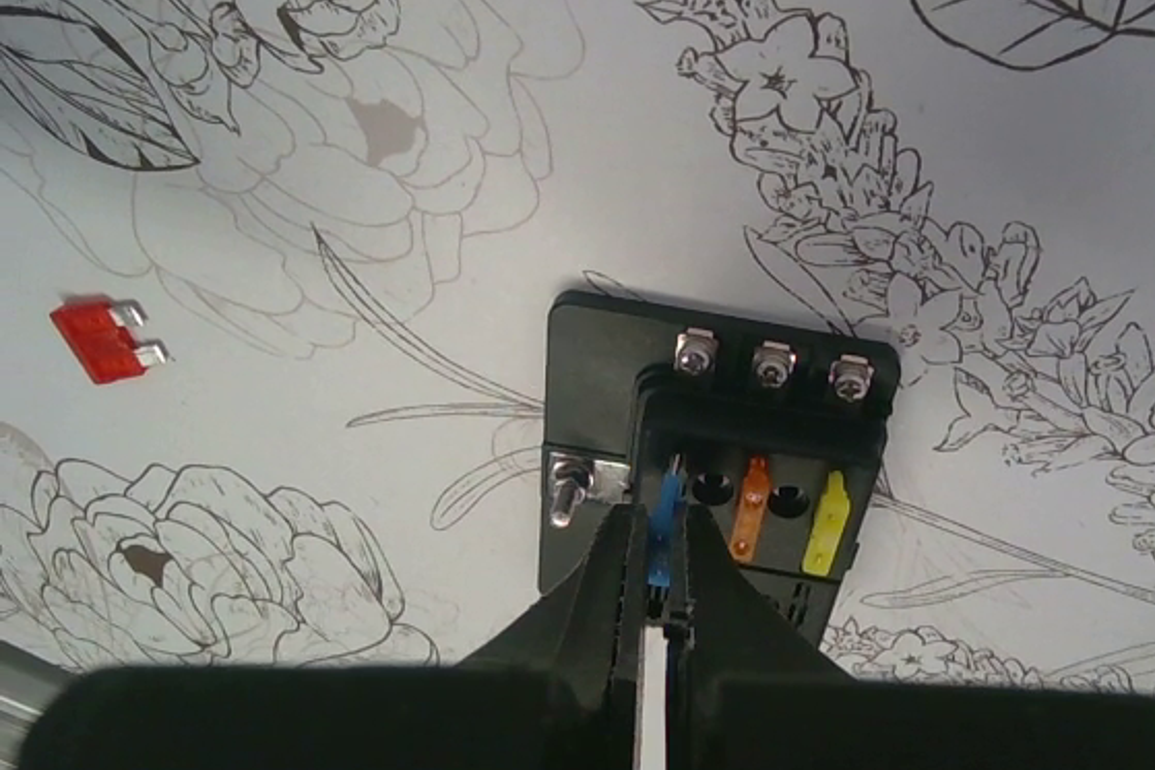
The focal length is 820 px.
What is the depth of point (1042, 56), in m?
0.129
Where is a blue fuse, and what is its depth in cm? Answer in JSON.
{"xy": [668, 508], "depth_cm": 14.0}
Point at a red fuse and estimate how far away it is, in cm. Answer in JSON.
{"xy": [94, 327], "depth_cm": 18.1}
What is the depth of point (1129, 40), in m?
0.127
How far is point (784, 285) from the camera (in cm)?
15.7
